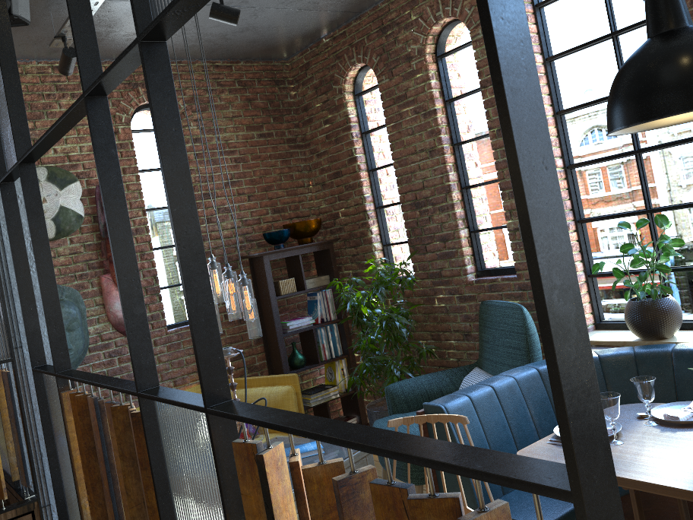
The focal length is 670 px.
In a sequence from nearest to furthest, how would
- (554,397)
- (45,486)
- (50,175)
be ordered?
(554,397) → (45,486) → (50,175)

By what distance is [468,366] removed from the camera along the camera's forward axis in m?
4.59

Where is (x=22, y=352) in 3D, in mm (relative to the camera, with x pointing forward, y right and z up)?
(2998, -1489, -426)

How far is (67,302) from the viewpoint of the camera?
4.49m

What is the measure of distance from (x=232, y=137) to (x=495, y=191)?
2228mm

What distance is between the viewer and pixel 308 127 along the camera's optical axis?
5817 mm

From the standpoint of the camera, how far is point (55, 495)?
2290mm

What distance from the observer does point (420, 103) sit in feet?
15.6

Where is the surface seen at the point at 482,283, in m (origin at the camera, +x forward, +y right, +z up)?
(4.62, 0.92, -0.16)

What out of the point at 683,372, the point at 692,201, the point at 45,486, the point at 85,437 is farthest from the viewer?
the point at 692,201

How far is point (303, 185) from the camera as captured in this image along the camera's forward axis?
5.89 metres

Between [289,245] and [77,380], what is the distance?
3.97 meters

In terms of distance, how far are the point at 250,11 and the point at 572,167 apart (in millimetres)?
2371

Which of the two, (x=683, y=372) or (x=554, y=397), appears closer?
(x=554, y=397)

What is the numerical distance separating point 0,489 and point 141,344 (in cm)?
174

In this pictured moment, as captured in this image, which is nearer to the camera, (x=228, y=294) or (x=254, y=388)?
(x=228, y=294)

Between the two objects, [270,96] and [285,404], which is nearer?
[285,404]

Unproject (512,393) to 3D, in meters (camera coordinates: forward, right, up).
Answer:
(3.43, 0.82, -0.66)

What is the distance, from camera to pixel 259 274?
5329mm

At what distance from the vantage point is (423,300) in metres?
5.08

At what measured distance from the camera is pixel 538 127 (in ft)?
1.97

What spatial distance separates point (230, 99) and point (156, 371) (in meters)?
4.38

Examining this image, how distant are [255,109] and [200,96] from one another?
521mm
